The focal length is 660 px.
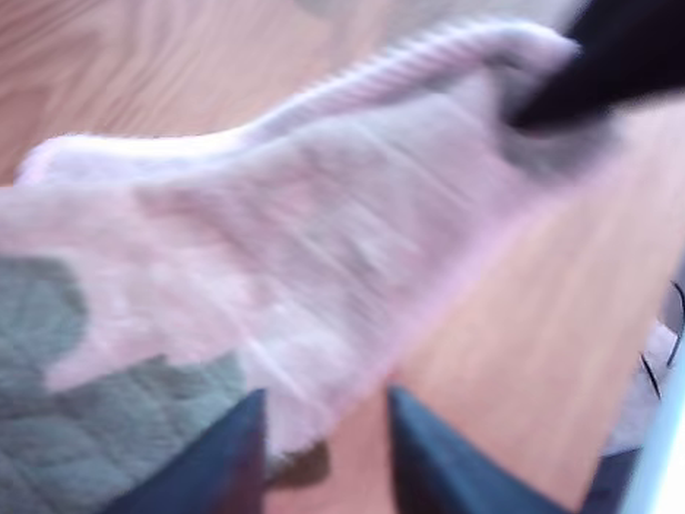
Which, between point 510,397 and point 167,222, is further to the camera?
point 510,397

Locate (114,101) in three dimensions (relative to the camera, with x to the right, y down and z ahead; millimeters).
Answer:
(-95, -65, 271)

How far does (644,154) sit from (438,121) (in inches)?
8.00

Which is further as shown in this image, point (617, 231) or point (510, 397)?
point (617, 231)

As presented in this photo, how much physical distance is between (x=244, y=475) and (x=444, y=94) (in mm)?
147

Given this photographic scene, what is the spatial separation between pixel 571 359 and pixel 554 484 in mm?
56

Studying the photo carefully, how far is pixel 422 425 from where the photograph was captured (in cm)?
11.2

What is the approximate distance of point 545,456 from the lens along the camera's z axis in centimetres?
28.3

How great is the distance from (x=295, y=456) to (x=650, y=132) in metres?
0.269

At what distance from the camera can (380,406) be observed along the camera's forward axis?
265 mm

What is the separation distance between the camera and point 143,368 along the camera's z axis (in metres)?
0.224

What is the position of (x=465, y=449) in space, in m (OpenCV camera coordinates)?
(0.019, 0.030, 0.103)

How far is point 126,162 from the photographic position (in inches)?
10.06

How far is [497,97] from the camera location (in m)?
0.212

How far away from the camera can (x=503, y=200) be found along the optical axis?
0.220m

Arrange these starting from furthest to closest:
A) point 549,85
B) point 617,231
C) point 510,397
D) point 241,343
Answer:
point 617,231
point 510,397
point 241,343
point 549,85

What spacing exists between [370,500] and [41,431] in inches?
4.75

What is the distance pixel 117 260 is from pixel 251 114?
0.095 meters

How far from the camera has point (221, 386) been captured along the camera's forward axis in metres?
0.230

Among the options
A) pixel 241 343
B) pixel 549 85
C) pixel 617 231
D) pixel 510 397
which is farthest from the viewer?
pixel 617 231

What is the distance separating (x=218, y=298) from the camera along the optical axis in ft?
0.791

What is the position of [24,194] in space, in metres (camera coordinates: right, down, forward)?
(-0.117, -0.023, 0.238)

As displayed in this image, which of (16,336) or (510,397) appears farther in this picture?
(510,397)
